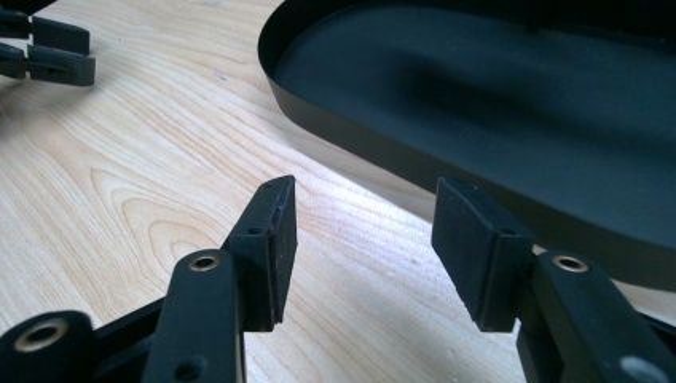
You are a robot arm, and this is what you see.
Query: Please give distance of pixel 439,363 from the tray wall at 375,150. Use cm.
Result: 9.6 centimeters.
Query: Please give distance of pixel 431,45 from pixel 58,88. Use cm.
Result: 31.1 centimeters.
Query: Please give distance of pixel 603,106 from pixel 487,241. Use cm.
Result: 15.4 centimeters.
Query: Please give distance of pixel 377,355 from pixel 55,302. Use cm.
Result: 16.3 centimeters.
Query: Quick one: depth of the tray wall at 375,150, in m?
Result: 0.171 meters.
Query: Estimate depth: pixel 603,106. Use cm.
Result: 17.5 centimeters.
